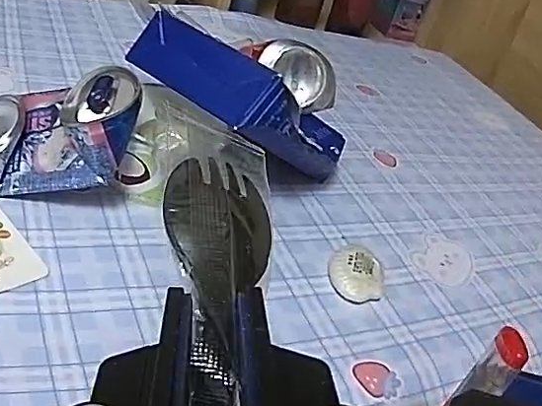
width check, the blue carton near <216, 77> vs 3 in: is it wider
no

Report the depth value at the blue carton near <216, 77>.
38.2 cm

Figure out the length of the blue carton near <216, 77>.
17.4 cm

